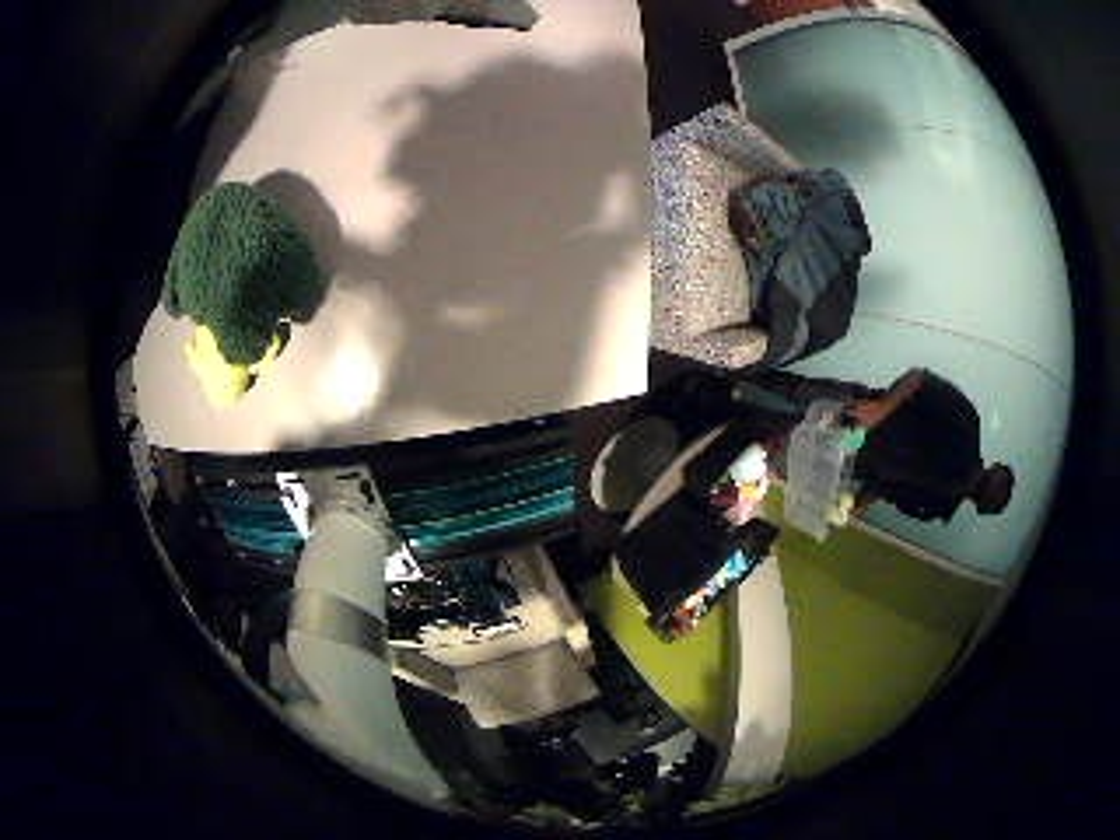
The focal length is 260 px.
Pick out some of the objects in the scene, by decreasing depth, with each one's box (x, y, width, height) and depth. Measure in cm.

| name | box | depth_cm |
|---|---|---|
| black bag | [728, 168, 144, 200] | 77.7 |
| patterned armchair | [651, 105, 147, 263] | 75.5 |

